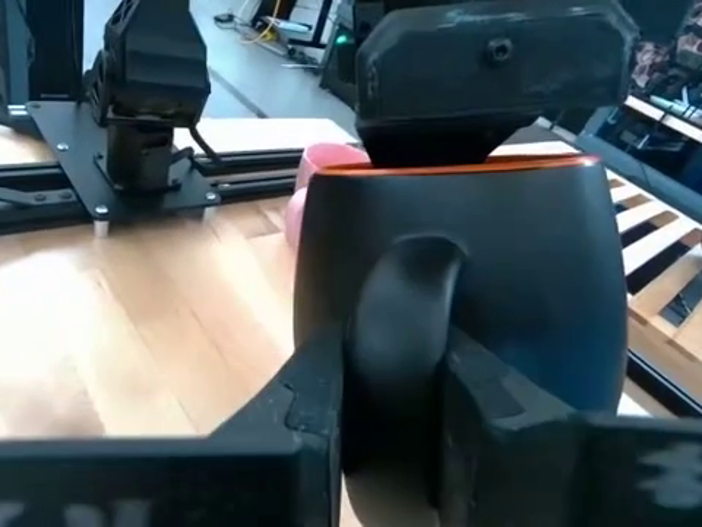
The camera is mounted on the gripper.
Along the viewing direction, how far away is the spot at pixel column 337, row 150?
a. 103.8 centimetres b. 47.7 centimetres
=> b
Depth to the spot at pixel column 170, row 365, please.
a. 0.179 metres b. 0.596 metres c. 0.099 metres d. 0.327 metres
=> d
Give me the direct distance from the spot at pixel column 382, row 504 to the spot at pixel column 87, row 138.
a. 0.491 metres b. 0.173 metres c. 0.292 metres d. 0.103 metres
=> a
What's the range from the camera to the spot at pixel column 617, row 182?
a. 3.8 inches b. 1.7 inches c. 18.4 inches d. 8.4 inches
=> c
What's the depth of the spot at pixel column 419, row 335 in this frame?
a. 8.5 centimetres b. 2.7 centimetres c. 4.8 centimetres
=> a
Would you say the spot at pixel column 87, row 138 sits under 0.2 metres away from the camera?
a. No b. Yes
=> a
